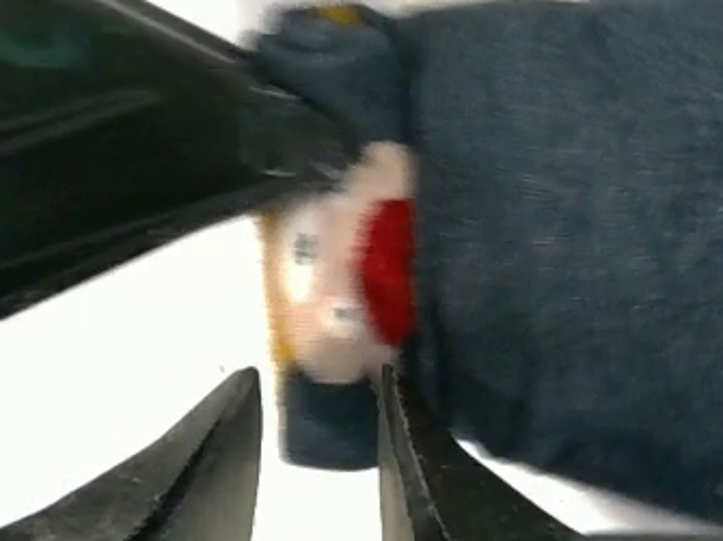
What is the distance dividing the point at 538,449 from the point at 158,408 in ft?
0.460

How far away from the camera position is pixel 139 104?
13.3 cm

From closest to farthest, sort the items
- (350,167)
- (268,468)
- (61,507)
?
(61,507) < (350,167) < (268,468)

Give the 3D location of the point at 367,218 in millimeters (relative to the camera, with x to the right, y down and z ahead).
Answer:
(1, -9, 148)

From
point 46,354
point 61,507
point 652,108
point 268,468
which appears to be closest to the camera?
point 61,507

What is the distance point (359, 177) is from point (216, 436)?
0.058 metres

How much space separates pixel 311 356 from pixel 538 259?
0.146ft

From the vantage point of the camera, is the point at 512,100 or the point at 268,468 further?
the point at 268,468

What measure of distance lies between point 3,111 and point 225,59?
0.035 meters

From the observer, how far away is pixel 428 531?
0.080 meters

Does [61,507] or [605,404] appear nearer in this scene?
[61,507]

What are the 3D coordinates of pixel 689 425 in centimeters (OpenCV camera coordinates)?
(4.7, 2.3, 12.3)

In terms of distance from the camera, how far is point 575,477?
139mm

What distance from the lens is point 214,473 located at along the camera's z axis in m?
0.099

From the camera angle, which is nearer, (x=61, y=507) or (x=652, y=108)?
(x=61, y=507)

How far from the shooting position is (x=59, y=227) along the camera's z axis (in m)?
0.134

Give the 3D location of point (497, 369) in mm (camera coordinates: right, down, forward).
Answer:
(23, 17, 144)

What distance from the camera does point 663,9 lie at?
122 mm

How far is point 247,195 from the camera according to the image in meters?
0.143

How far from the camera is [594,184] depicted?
0.420 ft

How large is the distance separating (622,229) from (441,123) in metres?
0.037

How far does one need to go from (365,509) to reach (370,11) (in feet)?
0.353

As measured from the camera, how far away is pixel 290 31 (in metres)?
0.150
